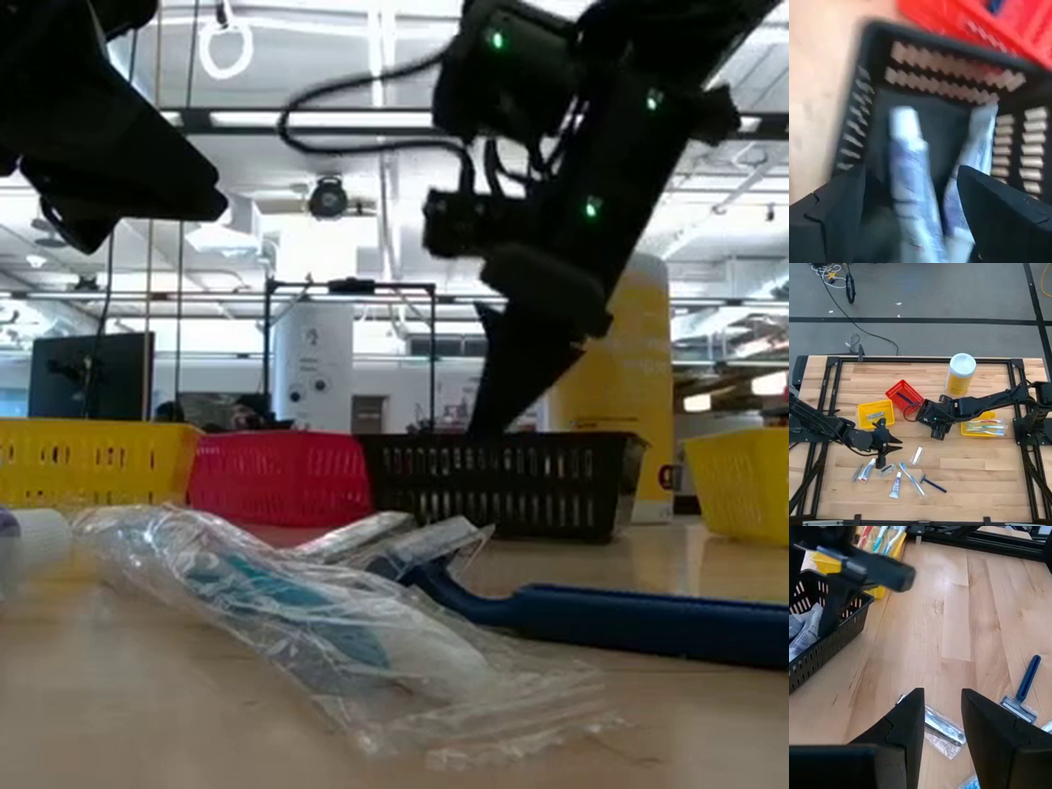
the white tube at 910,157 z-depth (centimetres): 13.5
